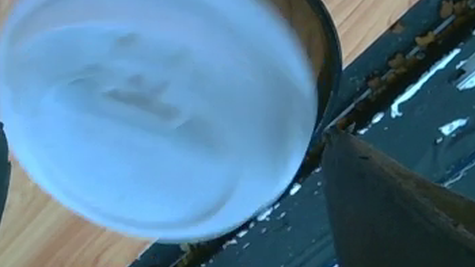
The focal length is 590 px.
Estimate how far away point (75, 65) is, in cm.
12.6
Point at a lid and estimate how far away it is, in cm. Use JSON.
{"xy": [158, 84], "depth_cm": 12.3}
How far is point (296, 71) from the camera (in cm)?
13.0
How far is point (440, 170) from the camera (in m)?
0.314
